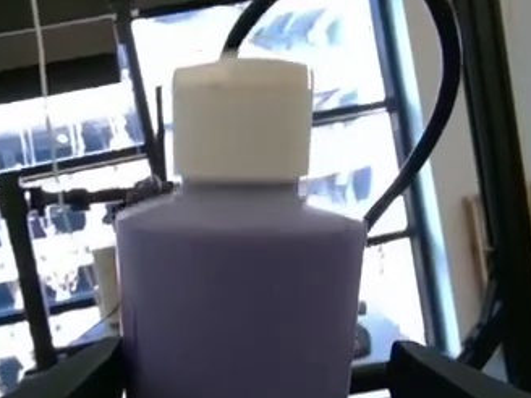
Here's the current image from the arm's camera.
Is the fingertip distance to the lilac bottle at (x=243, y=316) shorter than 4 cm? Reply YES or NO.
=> YES
